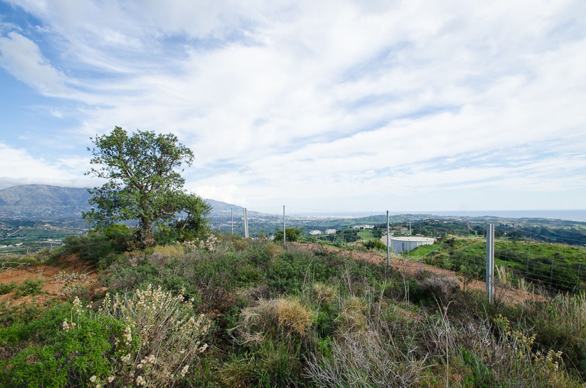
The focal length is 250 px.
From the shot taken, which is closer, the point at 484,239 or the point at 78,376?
the point at 78,376

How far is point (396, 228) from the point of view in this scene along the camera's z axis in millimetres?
9250

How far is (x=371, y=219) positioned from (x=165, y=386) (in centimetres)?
1210

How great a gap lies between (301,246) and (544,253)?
23.2 ft

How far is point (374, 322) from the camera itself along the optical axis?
3.48 meters

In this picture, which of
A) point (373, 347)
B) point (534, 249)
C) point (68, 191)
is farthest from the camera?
point (68, 191)

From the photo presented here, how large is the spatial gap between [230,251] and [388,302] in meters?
5.92

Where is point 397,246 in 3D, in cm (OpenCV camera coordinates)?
(451, 227, 1096)

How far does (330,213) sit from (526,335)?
1000 centimetres

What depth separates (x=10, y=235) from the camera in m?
24.6

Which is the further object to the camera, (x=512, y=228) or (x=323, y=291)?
(x=512, y=228)

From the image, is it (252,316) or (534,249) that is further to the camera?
(534,249)

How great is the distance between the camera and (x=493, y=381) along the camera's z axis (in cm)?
227

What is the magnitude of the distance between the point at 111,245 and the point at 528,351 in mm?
13211

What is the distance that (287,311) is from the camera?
11.6ft

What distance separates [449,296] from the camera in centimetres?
488

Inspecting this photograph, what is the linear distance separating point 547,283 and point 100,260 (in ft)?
43.3

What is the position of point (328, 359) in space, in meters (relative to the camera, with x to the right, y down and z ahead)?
(0.36, 1.67, 2.57)

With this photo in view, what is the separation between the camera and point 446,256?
27.5 ft

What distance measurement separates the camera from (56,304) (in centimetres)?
464

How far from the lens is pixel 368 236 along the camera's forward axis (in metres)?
11.3

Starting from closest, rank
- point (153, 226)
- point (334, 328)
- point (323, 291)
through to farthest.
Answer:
1. point (334, 328)
2. point (323, 291)
3. point (153, 226)

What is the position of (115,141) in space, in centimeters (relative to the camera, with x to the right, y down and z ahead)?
(-671, -197, 963)
